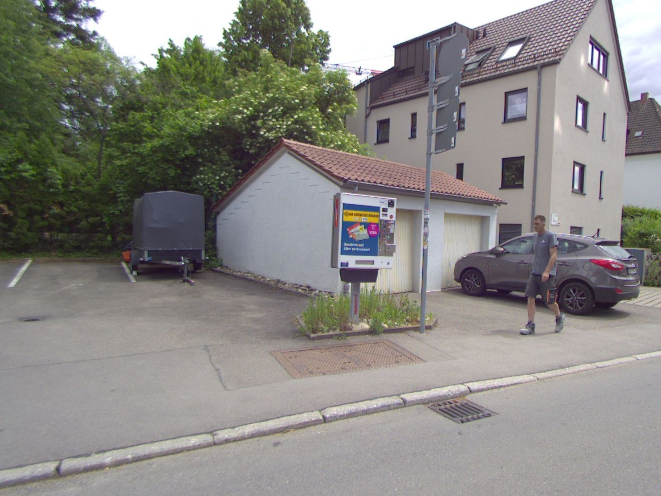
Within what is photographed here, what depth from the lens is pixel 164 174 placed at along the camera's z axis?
45.8 ft

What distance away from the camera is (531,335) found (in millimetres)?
6784

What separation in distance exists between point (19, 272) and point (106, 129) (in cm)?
702

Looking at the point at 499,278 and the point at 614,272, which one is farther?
the point at 499,278

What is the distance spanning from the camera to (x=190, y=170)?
1491 centimetres

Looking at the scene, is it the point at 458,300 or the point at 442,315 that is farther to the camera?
the point at 458,300

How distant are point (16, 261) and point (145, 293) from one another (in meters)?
5.99

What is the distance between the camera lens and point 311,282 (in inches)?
397

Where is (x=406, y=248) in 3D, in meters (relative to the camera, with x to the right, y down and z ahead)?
(1.98, 0.03, 11.27)

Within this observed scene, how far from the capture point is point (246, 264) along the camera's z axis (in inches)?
485

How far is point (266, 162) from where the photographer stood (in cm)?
1163

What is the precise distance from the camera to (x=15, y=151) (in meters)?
13.0

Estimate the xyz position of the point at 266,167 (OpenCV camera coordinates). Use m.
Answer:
(-1.62, -1.98, 11.40)

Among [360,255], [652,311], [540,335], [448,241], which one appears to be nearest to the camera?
[360,255]

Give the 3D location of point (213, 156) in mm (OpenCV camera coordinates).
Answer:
(-3735, -2840, 14520)

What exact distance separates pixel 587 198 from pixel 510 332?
1657 cm

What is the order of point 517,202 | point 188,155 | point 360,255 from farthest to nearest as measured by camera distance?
point 517,202 → point 188,155 → point 360,255

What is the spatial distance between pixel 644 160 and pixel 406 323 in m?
35.2

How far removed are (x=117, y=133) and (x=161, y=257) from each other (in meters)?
6.28

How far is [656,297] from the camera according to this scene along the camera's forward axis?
11271 millimetres

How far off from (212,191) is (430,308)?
855 centimetres

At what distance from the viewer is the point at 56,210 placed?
44.7ft

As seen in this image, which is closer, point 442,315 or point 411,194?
point 442,315
